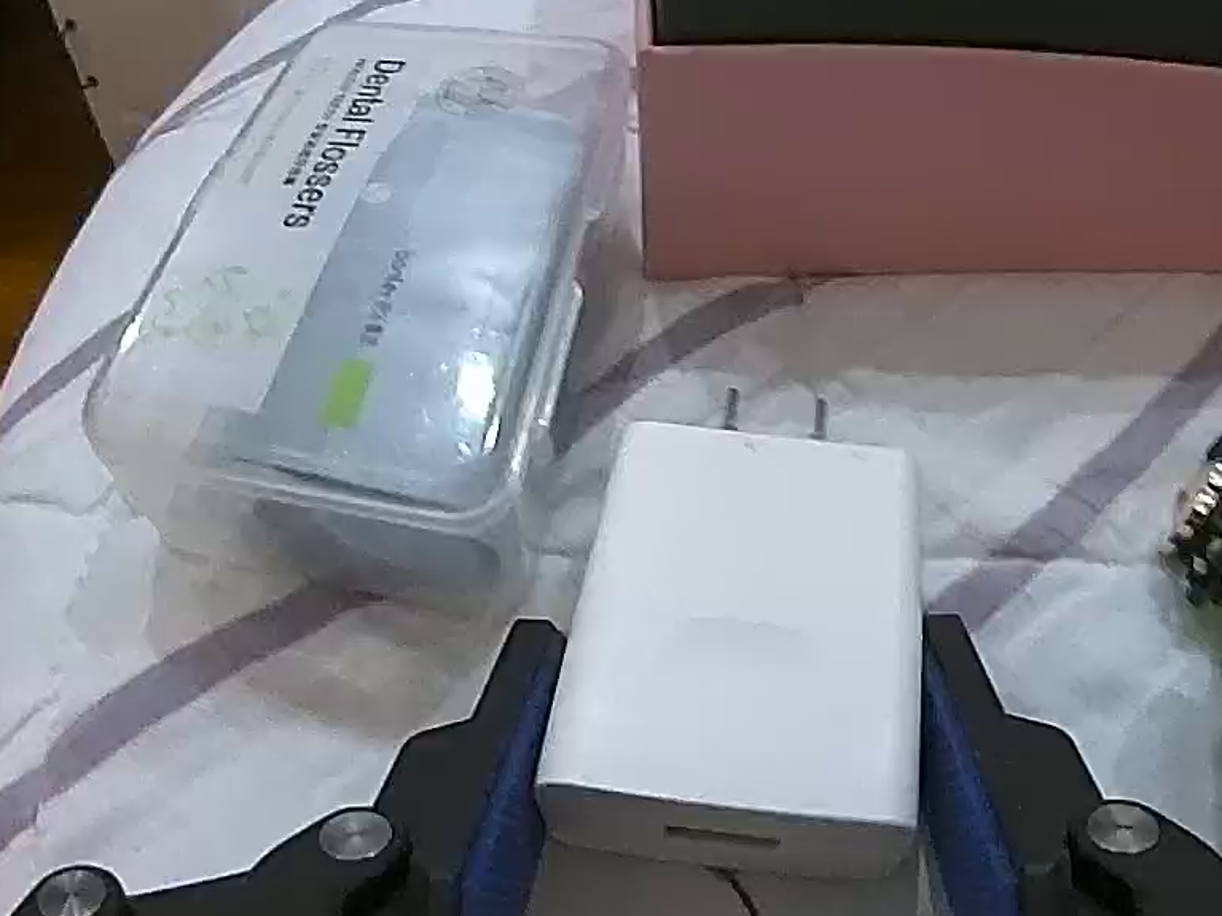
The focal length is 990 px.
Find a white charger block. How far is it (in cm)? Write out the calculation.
Location: (736, 695)
Opposite edges: (569, 632), (921, 670)
Size in pixels = sqrt((921 - 569)^2 + (670 - 632)^2) = 354 px
True size ≈ 3.8 cm
Depth = focal length * true size / size in pixels = 990 * 3.8 / 354 = 10.6 cm
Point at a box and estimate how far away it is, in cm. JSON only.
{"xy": [1197, 97], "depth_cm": 14.3}
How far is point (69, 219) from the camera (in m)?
1.176
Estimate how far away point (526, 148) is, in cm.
13.8
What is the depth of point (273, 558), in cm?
11.9
